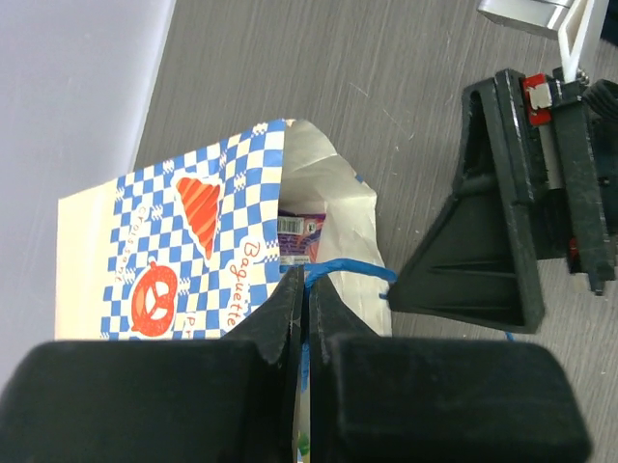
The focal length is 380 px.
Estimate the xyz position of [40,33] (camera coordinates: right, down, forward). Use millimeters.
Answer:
(-308, -228, 427)

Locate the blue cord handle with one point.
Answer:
(352, 267)

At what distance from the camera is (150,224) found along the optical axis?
11.92 inches

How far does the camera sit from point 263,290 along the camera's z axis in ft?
0.716

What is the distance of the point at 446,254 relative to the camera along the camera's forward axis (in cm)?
17.8

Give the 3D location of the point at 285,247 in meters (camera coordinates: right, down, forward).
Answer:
(-0.024, 0.014, 0.366)

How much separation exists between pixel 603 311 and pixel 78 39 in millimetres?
624

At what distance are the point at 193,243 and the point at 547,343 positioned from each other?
0.294m

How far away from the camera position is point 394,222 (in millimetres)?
372

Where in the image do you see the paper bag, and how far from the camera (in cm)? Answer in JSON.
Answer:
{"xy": [193, 240], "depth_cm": 27.0}

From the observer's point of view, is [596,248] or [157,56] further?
[157,56]

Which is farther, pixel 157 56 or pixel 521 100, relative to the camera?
pixel 157 56

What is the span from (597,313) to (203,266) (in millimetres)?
306

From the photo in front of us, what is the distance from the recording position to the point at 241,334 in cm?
8.2

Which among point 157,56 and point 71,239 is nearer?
point 71,239

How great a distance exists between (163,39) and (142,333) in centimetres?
44.8

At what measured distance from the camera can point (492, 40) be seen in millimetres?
350

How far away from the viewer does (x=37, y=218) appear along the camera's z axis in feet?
1.542

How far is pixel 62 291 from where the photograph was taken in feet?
1.184
